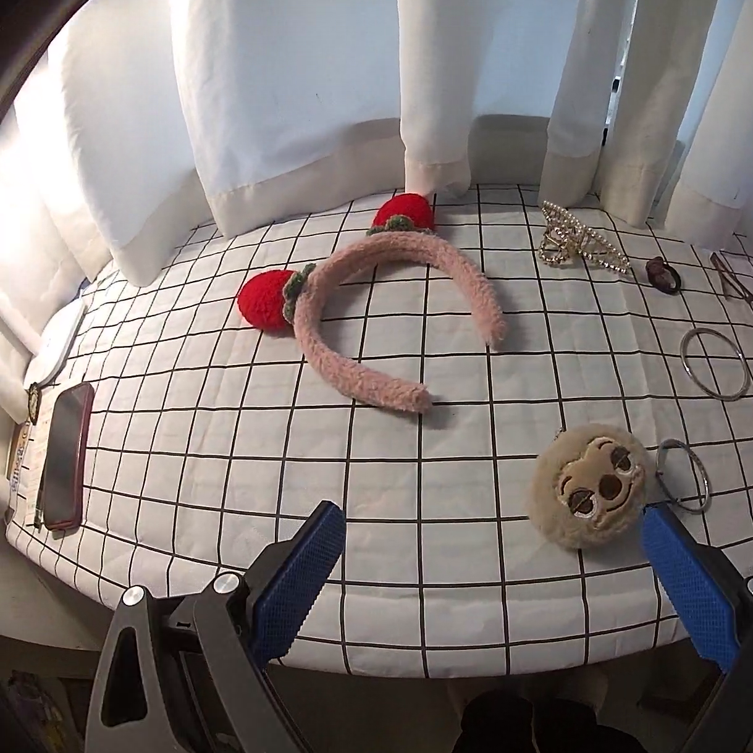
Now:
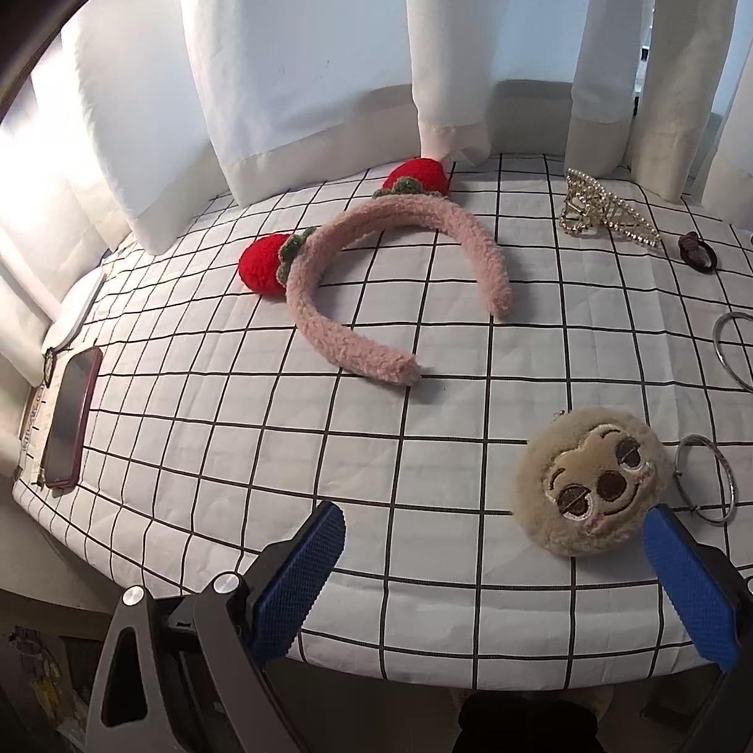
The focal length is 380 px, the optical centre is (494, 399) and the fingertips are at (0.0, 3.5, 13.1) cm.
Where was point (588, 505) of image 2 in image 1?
[593, 504]
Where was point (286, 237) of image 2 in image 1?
[287, 274]
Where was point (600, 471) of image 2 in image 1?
[600, 476]
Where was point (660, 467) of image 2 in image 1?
[647, 469]
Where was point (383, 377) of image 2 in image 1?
[400, 407]
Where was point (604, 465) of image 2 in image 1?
[603, 471]
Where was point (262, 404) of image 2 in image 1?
[280, 437]
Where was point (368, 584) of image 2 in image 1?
[404, 593]
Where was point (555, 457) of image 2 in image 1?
[563, 467]
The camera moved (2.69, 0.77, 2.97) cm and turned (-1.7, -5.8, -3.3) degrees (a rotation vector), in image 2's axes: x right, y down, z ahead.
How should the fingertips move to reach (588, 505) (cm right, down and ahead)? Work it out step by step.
Same point in image 1: (593, 504)
Lens distortion: small
Without the rotation = (593, 504) rotated by (1.7, 5.8, 3.3) degrees = (628, 502)
Parallax in x = 628 - 588 = 40 px
Pixels from centre = 628 - 494 = 134 px
Depth = (focal length * move right - pixels from centre * move ahead) / parallax = (380 * 2.69 - 134 * 2.97) / 40 = (1022.2 - 397.98) / 40 = 624.22 / 40 = 15.6 cm
Right of the camera: about 4.0 cm
Down from the camera: about 4.6 cm
Offset = (right, down, depth) - fingertips = (4.0, 4.6, 15.6) - (0.0, 3.5, 13.1) = (4.0, 1.1, 2.5) cm
Between the fingers? no
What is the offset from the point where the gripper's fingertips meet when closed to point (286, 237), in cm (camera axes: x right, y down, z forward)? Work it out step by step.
Same point in image 1: (287, 274)
Lens distortion: too large to triangulate
Depth by eye: about 24.0 cm
Right of the camera: about -16.0 cm
Down from the camera: about -12.4 cm
Offset = (right, down, depth) - fingertips = (-16.0, -12.4, 24.0) - (0.0, 3.5, 13.1) = (-16.0, -15.9, 10.9) cm
Between the fingers? no
